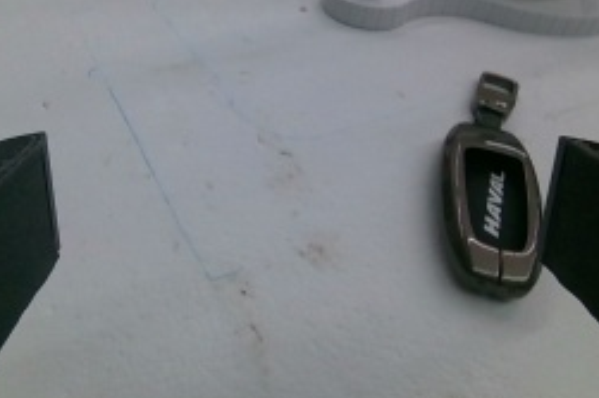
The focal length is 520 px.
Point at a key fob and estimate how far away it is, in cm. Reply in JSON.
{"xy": [490, 179], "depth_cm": 21.9}
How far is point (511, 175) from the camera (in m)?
0.22
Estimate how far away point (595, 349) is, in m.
0.18
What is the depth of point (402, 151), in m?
0.25
